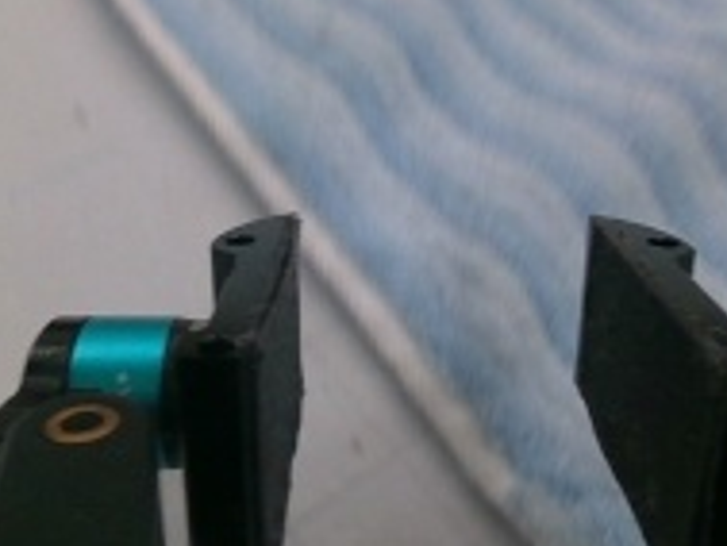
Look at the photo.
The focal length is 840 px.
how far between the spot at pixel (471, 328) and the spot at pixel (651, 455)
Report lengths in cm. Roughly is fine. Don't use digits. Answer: six centimetres
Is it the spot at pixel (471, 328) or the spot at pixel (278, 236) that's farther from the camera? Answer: the spot at pixel (471, 328)
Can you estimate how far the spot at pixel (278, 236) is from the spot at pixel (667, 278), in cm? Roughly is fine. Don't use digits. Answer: four centimetres
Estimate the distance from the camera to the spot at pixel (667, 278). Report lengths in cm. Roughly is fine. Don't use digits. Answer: nine centimetres
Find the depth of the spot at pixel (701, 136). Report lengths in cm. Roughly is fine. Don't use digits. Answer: eighteen centimetres
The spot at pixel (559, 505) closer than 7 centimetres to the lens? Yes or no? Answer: no
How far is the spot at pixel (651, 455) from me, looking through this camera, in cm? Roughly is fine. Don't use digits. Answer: eight centimetres
